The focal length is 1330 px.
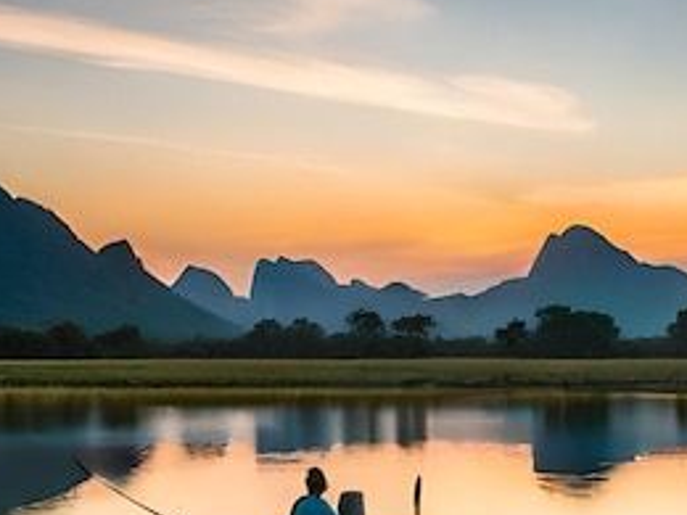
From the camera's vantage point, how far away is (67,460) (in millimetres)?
31962

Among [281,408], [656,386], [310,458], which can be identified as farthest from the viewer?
[656,386]

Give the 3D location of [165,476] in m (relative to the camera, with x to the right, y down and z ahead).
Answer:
(-3.88, 4.79, 28.83)

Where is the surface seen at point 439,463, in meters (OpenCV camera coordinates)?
(2.38, 5.08, 32.49)

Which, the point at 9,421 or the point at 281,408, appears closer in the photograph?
the point at 9,421

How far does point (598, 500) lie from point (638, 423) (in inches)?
883

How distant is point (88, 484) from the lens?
2723cm

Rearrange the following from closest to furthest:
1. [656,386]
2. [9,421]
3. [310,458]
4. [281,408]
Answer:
[310,458] < [9,421] < [281,408] < [656,386]

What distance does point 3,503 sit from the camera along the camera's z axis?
2396 centimetres

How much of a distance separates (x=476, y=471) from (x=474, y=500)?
5.31m

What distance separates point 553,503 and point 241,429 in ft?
69.5

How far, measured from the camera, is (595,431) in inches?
1683

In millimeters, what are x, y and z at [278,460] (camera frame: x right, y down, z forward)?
(-1600, 5047, 32732)

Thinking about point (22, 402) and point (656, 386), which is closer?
point (22, 402)

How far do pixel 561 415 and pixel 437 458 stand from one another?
18544mm

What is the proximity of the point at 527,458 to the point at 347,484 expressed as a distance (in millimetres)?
7096

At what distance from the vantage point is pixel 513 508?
2383 cm

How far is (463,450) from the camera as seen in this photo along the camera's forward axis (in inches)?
1415

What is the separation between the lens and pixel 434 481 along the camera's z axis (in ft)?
93.5

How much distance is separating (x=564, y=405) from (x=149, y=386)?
92.4 ft

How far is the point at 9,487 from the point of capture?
86.6ft

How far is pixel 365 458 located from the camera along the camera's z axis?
33.7 metres

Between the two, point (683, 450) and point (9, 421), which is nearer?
point (683, 450)
